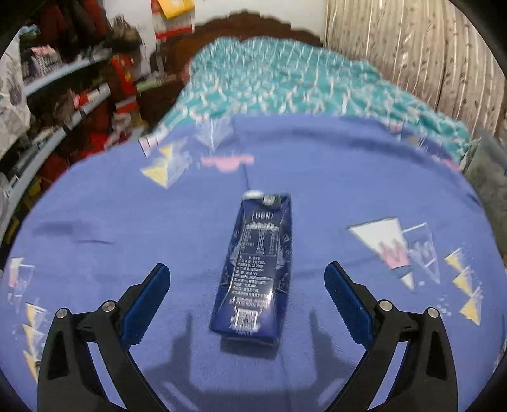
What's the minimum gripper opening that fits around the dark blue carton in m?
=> 0.048
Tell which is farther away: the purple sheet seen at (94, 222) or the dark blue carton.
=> purple sheet
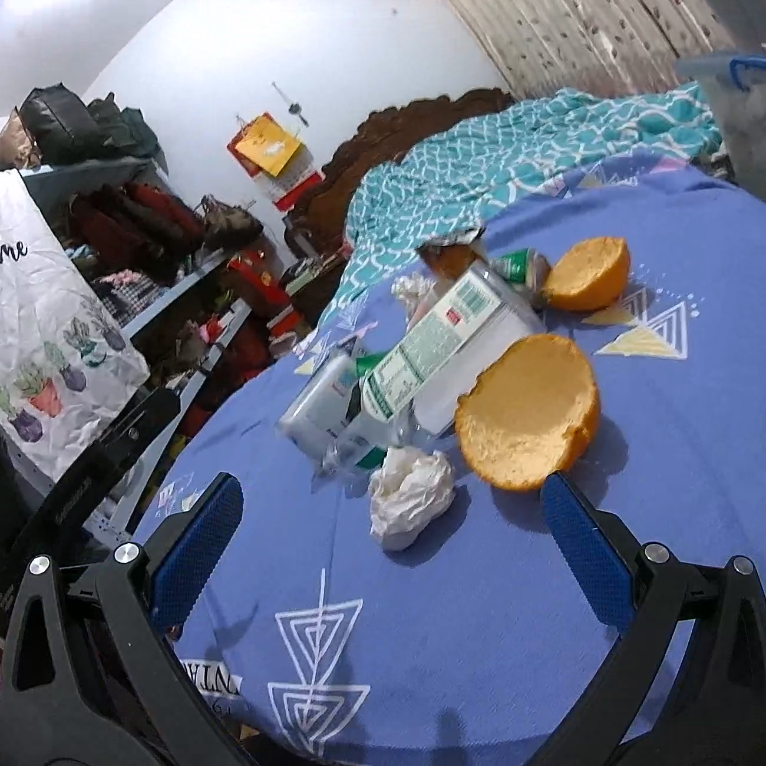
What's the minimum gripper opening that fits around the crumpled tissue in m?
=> 0.068
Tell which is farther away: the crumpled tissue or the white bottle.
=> white bottle
